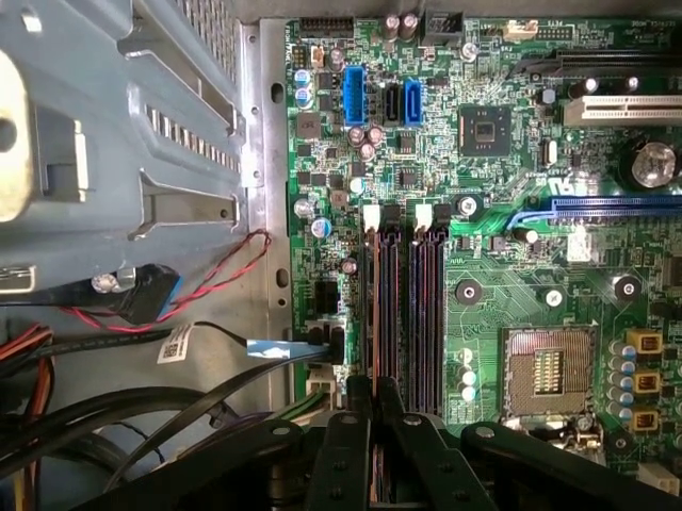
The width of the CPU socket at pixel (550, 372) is four centimetres.
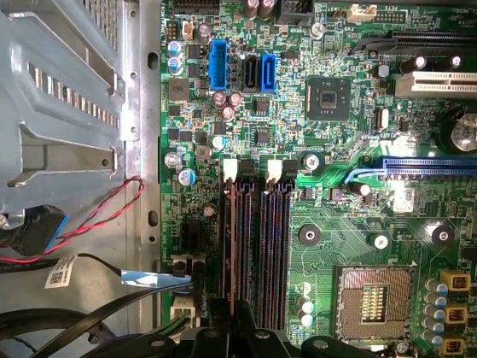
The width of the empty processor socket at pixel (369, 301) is four centimetres.
